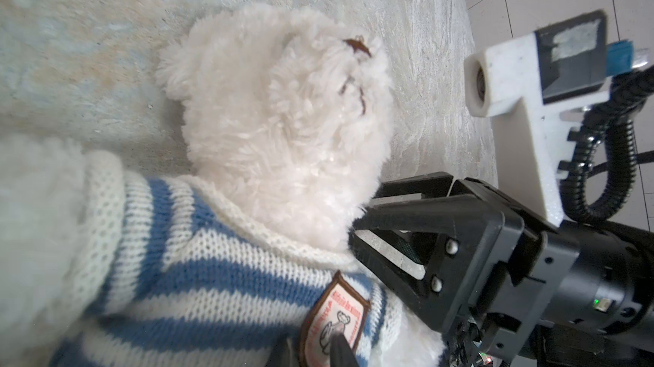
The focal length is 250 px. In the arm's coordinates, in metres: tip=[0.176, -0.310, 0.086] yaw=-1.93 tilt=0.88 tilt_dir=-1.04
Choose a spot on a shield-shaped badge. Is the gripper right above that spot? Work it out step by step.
Shield-shaped badge: at (333, 321)
Going straight down, the gripper lands at: (308, 347)
Gap right in the image ~ 0.015 m
Gap up in the image ~ 0.006 m
Image right, in the arm's axes = (cos(yaw), sin(yaw)) = (cos(-1.93), sin(-1.93)) = (-0.352, -0.936)
Image up, in the arm's axes = (-sin(yaw), cos(yaw)) = (0.936, -0.352)
Move = gap right * image right + gap up * image up = 0.015 * (-0.352, -0.936) + 0.006 * (0.936, -0.352) = (0.000, -0.016) m
Goal = tip + move = (0.176, -0.310) + (0.000, -0.016) = (0.176, -0.326) m
Length of the move = sqrt(0.000**2 + (-0.016)**2) = 0.016 m
Lined up (within 0.02 m)? 0.016 < 0.02, so yes
